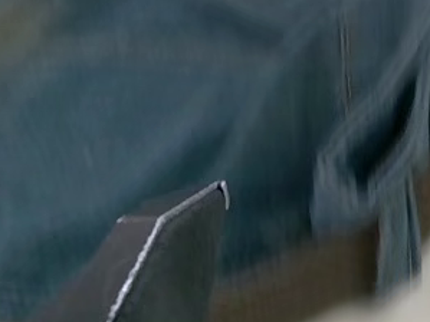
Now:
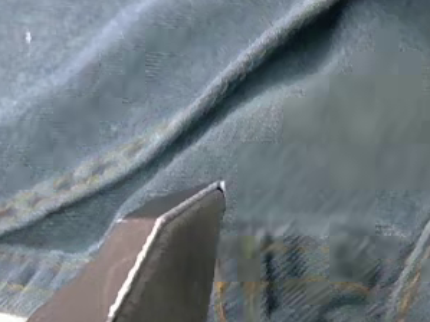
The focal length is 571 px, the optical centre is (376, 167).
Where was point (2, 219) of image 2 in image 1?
hidden
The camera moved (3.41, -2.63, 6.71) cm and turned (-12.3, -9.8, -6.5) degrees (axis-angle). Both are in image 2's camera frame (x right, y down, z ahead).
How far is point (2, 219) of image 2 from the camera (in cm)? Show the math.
Same point in image 1: hidden, so can't triangulate
Depth ≈ 13.7 cm
